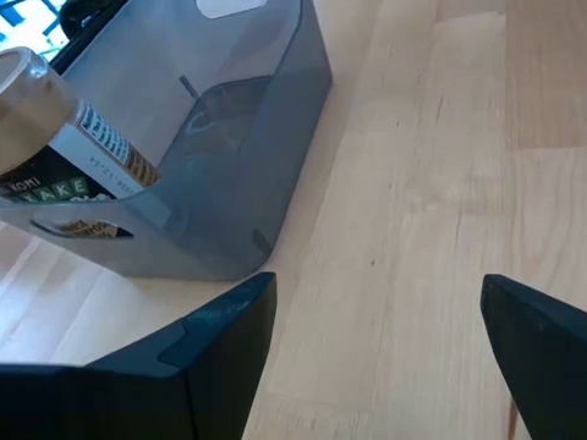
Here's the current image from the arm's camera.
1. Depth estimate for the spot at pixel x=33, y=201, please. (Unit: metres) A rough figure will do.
~0.19 m
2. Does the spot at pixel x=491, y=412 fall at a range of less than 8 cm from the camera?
Nope
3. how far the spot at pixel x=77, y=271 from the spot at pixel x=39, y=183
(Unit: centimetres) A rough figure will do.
~10 cm
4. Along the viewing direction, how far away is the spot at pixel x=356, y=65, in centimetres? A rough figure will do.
~29 cm
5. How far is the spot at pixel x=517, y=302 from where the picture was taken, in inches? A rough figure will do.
~3 in
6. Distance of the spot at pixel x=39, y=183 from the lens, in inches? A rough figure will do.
~7 in
